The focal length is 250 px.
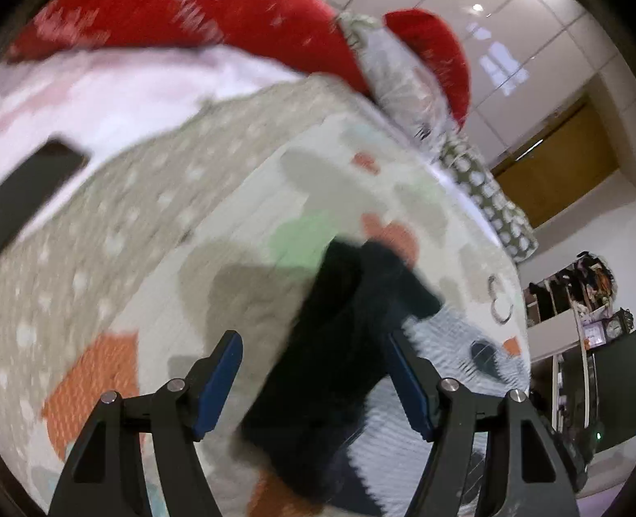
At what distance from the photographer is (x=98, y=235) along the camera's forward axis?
4.95 inches

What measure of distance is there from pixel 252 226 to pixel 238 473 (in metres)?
0.186

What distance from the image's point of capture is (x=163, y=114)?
0.206 metres

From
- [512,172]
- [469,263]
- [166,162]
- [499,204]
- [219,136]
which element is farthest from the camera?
[512,172]

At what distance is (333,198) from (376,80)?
15.67 inches

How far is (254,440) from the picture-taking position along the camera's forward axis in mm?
124

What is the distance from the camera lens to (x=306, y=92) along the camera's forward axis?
0.357 metres

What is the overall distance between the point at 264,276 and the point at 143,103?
0.861 feet

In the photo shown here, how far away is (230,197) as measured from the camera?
20.1 centimetres

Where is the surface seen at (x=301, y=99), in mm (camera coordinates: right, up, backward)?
(-25, 253, -339)

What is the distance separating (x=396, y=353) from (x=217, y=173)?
202mm

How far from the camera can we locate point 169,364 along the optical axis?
0.122 m

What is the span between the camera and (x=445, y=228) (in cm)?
38.5

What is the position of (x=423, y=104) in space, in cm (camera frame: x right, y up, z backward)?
(24.5, 35.6, -46.0)

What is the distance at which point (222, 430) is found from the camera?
11.8 centimetres

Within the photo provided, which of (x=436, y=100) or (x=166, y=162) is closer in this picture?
(x=166, y=162)

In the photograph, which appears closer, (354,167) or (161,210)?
(161,210)

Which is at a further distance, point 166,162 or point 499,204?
point 499,204

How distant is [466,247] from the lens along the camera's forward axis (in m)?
0.405

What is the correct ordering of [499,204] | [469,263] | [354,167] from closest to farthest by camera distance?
1. [354,167]
2. [469,263]
3. [499,204]

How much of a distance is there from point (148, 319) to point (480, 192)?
0.706 metres

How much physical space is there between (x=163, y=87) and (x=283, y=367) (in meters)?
0.365

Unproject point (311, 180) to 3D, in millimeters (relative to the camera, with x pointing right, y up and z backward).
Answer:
(-7, 85, -264)
